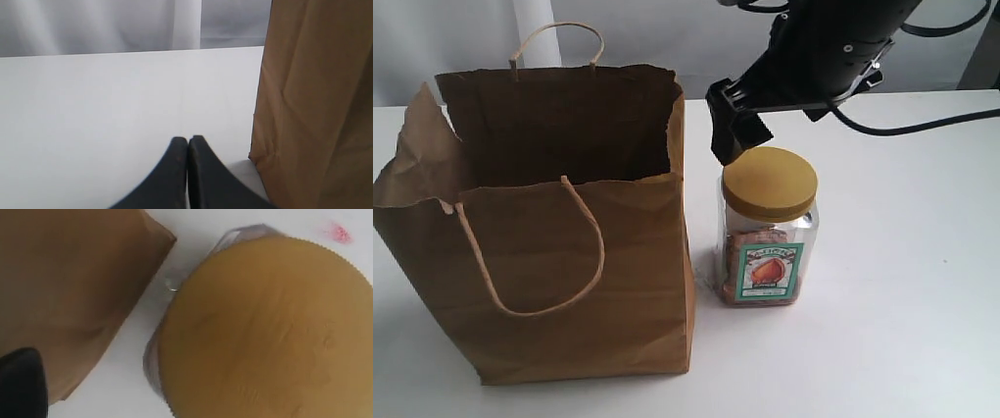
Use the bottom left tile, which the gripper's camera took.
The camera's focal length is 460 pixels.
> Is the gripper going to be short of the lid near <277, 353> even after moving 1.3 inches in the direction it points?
yep
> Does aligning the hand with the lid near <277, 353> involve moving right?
yep
